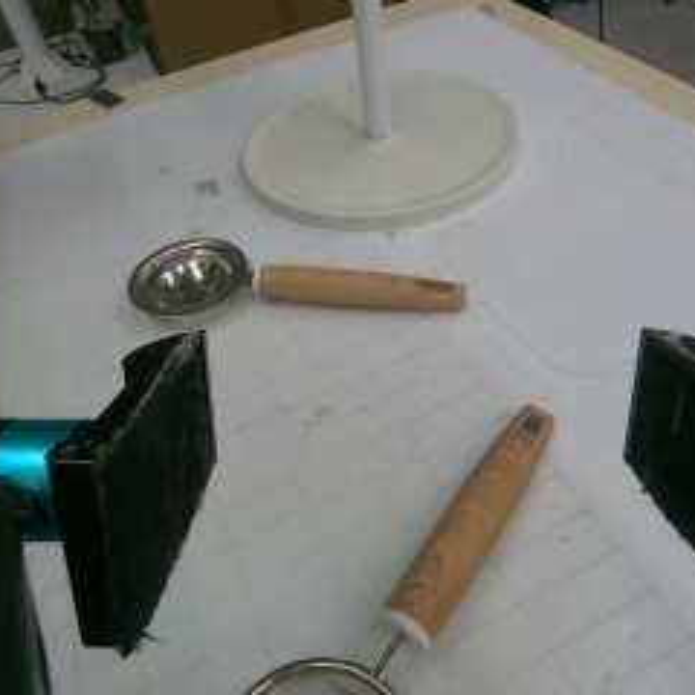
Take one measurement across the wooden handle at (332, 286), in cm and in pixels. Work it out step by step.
Real size ~ 11.9 cm
Endpoints: (256, 281), (464, 296)
Size in pixels = sqrt((464 - 256)**2 + (296 - 281)**2) = 209 px
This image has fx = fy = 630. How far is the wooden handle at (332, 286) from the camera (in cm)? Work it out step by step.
Distance = focal length * real size / size in pixels = 630 * 11.9 / 209 = 35.9 cm
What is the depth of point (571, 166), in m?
0.439
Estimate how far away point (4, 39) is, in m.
2.415
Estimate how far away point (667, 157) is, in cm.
43.3
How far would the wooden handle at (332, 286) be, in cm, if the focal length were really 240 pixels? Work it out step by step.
Distance = focal length * real size / size in pixels = 240 * 11.9 / 209 = 13.7 cm
